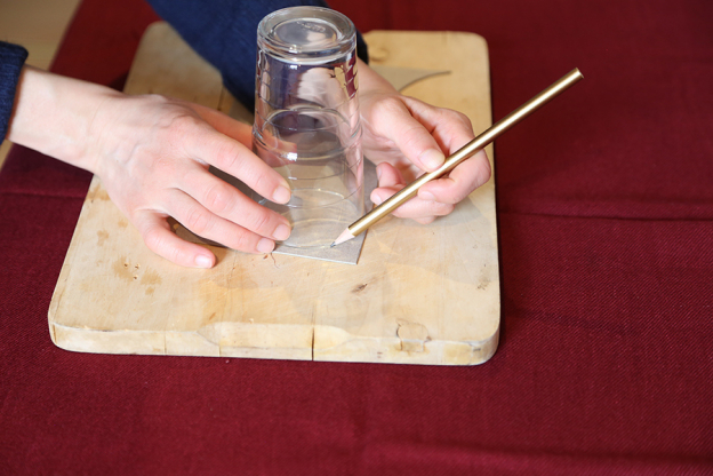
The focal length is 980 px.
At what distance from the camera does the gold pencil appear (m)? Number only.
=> 0.545
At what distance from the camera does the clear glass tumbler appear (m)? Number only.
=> 0.576
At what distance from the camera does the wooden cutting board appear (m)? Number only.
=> 0.540
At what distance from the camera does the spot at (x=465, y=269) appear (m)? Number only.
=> 0.555
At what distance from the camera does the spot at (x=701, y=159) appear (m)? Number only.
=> 0.651
